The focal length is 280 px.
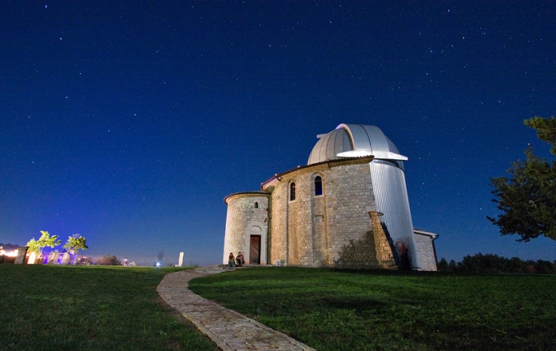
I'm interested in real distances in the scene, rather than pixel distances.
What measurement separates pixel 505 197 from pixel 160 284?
22897 mm

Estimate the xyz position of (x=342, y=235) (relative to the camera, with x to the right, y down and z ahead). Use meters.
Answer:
(4.72, 4.43, 20.55)

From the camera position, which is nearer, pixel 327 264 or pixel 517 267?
pixel 327 264

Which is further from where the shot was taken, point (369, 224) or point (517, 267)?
point (517, 267)

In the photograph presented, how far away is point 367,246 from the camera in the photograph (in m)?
19.6

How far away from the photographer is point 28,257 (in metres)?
23.8

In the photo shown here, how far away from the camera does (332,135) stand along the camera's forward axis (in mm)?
25100

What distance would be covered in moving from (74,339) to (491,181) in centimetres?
2548

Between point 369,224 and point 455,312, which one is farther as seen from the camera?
point 369,224

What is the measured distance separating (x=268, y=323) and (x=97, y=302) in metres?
4.81

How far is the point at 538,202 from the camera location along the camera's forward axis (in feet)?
60.6

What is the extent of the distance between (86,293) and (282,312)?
21.0ft

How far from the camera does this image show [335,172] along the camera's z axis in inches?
872

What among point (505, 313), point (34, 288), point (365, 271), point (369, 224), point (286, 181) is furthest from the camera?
point (286, 181)

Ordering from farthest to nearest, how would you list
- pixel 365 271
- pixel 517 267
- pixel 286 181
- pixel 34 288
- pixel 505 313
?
1. pixel 517 267
2. pixel 286 181
3. pixel 365 271
4. pixel 34 288
5. pixel 505 313

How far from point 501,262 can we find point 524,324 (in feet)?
124

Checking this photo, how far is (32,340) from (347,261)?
60.7 feet

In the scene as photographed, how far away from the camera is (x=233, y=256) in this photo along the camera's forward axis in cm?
2547

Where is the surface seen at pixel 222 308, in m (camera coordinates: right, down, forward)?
(-1.40, 3.37, 7.05)

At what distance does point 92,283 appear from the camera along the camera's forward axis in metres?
11.1

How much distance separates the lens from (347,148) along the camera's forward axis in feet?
77.5

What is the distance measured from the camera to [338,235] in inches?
814

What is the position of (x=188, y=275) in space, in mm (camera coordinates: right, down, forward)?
(-5679, 6357, 17604)
